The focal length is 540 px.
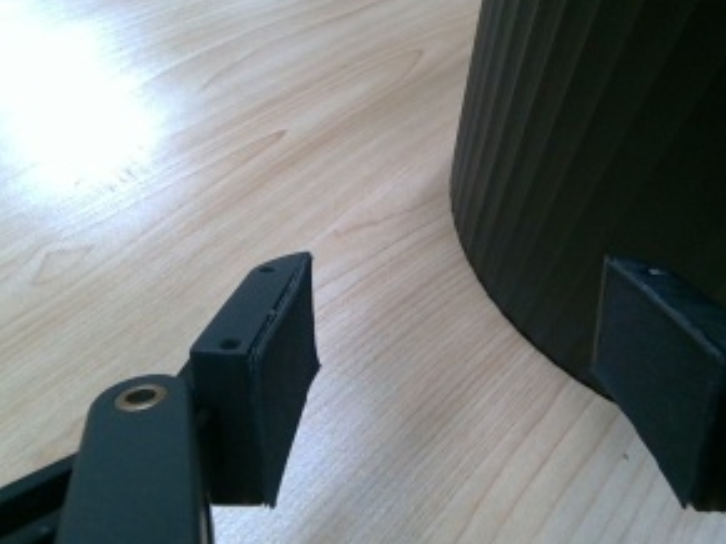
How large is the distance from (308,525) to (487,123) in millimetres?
129

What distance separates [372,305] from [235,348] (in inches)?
4.80

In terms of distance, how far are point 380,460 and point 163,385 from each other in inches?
4.12

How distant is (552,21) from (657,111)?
35 millimetres

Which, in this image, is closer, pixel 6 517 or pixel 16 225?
pixel 6 517

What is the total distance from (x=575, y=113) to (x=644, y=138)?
20 millimetres

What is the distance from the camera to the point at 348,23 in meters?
0.298

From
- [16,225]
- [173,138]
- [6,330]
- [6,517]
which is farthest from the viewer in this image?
[173,138]

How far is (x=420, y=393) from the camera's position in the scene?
0.176 meters

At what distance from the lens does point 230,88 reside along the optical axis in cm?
25.7

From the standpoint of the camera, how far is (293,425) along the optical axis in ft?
0.298

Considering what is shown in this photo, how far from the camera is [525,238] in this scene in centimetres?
16.5

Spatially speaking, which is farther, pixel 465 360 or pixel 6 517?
pixel 465 360

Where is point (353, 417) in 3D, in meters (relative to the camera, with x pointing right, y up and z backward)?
(-0.003, -0.045, -0.170)

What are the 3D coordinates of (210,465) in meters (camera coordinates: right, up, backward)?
(-0.020, -0.026, -0.075)

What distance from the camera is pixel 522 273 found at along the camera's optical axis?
17.4 cm

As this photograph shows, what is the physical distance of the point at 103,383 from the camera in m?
0.172

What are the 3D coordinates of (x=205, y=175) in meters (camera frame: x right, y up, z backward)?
(-0.063, 0.039, -0.224)

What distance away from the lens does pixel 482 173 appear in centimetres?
17.9

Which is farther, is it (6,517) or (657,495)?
(657,495)

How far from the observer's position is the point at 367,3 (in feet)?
1.020

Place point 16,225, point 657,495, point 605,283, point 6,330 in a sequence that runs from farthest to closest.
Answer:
point 16,225 → point 6,330 → point 657,495 → point 605,283
